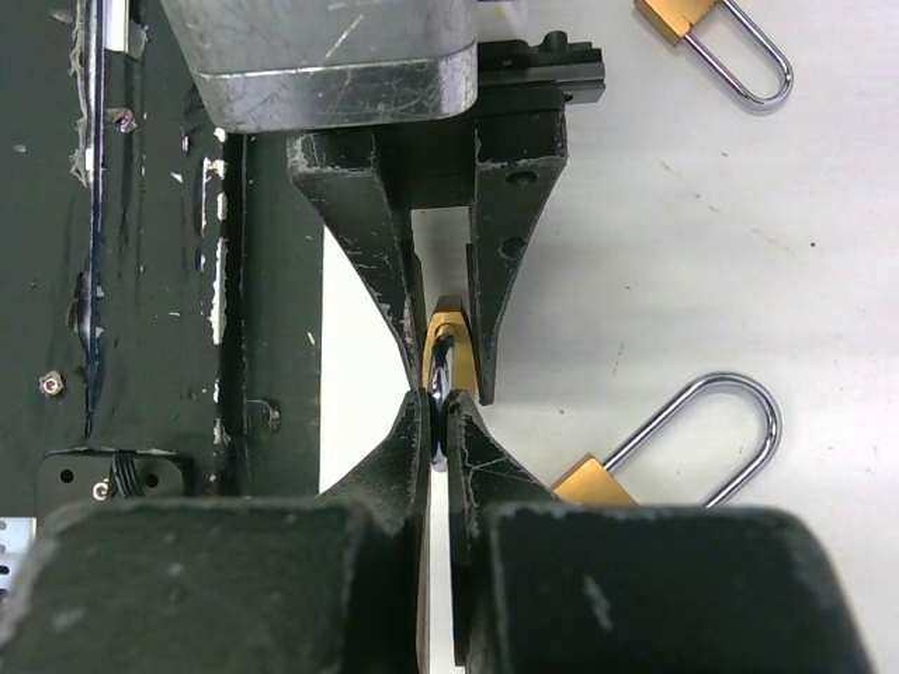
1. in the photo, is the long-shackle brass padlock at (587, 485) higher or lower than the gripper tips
lower
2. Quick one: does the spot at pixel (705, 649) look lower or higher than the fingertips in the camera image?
lower
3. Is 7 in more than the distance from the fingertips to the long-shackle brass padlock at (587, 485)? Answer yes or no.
yes
